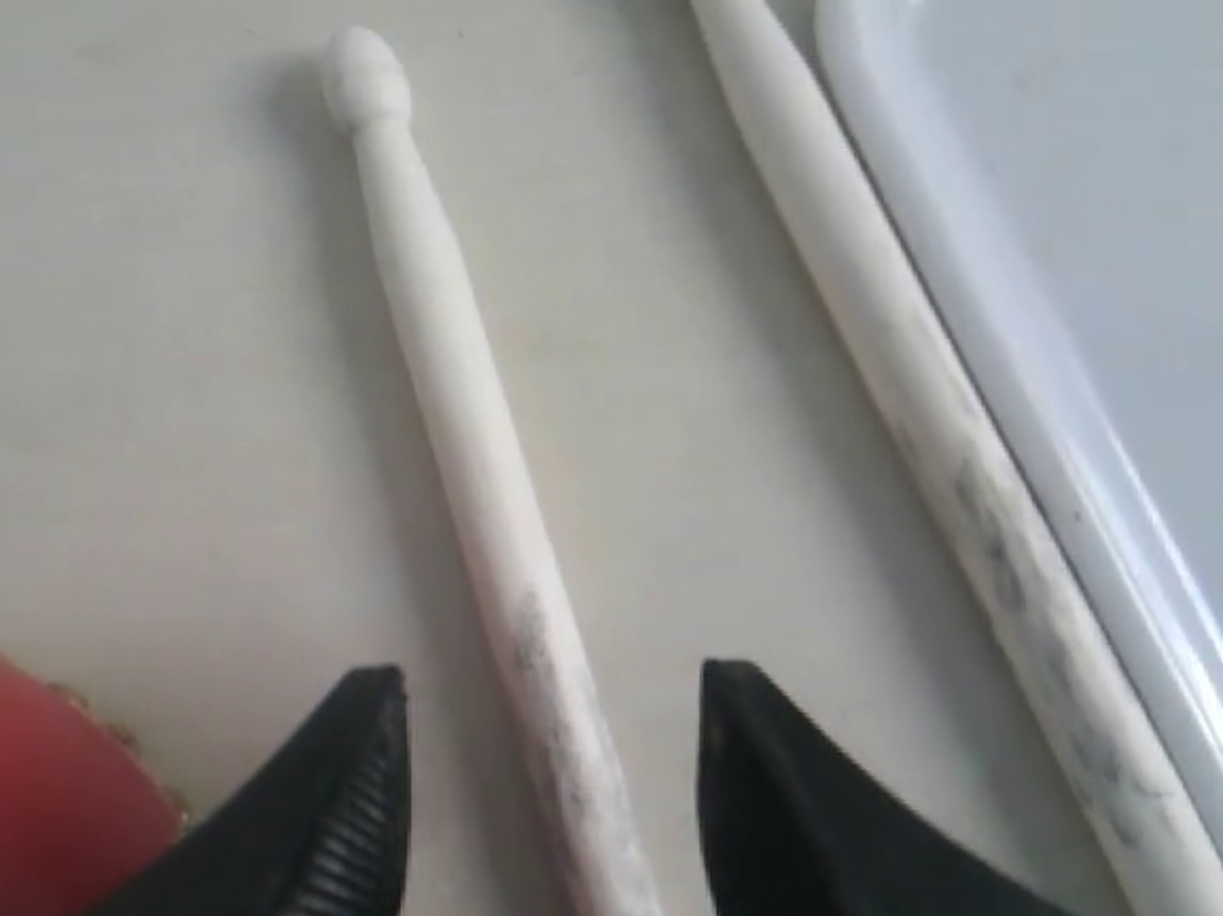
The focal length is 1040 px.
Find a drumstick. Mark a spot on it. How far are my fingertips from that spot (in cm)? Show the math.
Where the fingertips would meet: at (555, 739), depth: about 12.0 cm
Drumstick: at (518, 584), depth: about 15.8 cm
Forward = object depth - fingertip depth = 15.8 - 12.0 = 3.8 cm
Right of the fingertips: about -0.5 cm
Down from the fingertips: about -1.3 cm
Total distance = sqrt(forward^2 + right^2 + down^2) = sqrt(3.8^2 + (-0.5)^2 + (-1.3)^2) = 4.0 cm
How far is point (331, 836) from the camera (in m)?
0.084
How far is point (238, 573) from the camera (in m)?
0.162
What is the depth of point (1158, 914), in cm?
15.3
